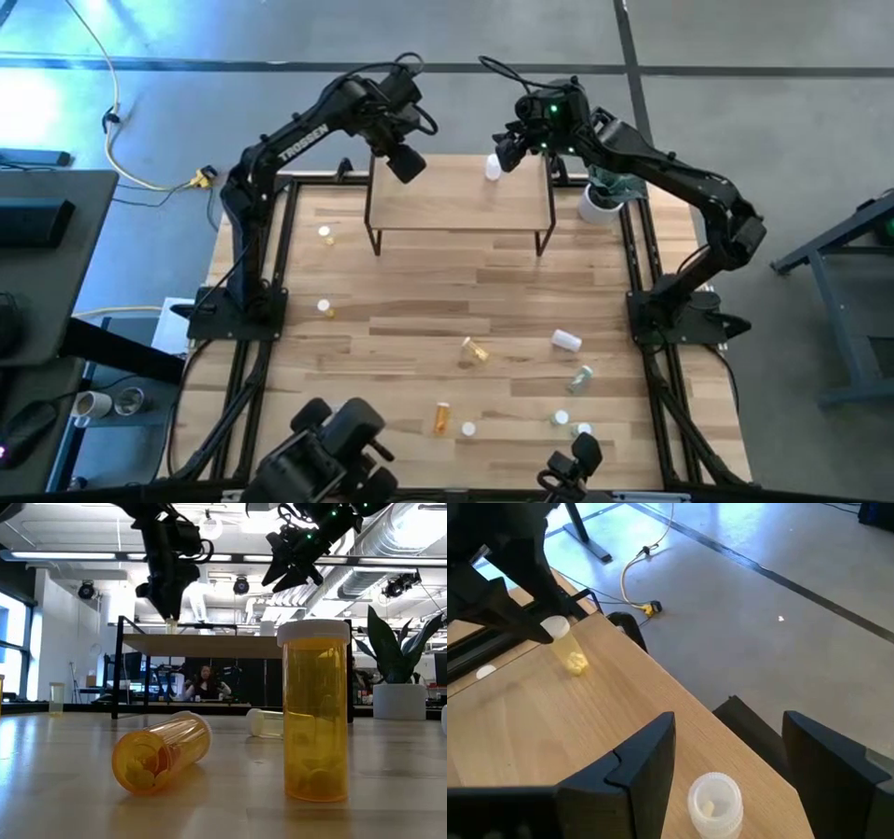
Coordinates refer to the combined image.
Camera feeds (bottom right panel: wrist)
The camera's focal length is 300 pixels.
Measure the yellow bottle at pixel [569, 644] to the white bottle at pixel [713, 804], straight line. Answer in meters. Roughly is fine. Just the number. 0.20
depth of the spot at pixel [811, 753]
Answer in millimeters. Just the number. 79
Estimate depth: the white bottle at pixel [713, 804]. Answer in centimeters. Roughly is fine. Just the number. 17
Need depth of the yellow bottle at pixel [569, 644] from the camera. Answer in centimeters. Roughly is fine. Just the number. 30
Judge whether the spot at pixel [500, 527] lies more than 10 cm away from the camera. yep
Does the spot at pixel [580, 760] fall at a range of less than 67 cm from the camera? yep
